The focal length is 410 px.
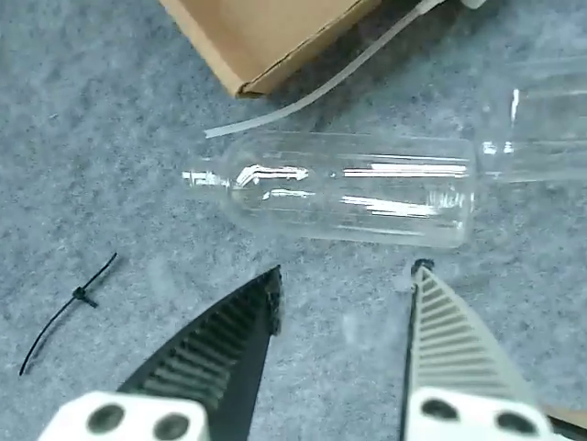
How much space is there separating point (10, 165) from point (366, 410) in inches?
8.65

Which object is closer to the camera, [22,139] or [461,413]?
[461,413]

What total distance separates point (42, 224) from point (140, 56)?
10.2 centimetres

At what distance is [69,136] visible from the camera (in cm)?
19.7

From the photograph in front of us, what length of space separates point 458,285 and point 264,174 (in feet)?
0.336

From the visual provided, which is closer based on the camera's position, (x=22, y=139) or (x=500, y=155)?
(x=500, y=155)

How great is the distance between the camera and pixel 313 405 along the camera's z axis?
0.222 metres

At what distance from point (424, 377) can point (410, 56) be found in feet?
0.418

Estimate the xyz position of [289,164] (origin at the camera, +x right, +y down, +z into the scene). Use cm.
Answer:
(-0.2, -2.5, 18.5)

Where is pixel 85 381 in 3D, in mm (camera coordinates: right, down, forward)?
(-120, 93, 241)

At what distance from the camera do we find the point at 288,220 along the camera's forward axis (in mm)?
193

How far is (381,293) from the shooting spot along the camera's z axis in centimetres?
19.7

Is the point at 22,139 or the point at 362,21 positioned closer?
the point at 362,21

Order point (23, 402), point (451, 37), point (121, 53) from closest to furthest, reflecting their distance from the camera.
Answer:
point (451, 37)
point (121, 53)
point (23, 402)

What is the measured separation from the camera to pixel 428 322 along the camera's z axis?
0.101 meters

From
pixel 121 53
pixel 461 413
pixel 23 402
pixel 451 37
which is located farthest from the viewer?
pixel 23 402

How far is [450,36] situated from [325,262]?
10.8 cm

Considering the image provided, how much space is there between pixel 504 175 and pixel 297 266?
9.9 centimetres

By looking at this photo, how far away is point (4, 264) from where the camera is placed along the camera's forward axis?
225mm

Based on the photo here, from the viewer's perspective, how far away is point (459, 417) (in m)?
0.072

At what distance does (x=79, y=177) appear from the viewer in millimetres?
203

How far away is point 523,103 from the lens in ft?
0.539

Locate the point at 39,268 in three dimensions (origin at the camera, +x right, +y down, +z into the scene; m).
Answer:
(-0.136, 0.026, 0.222)
